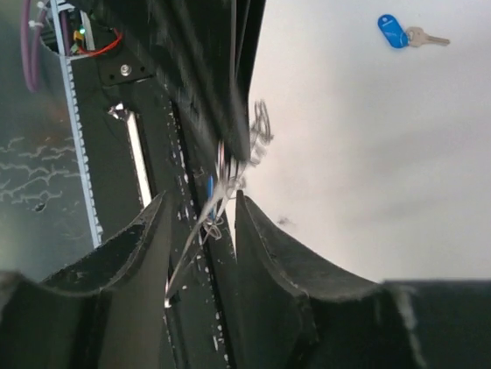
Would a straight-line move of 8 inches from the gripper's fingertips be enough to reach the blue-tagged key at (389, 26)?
No
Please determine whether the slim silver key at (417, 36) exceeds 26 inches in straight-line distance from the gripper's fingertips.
No
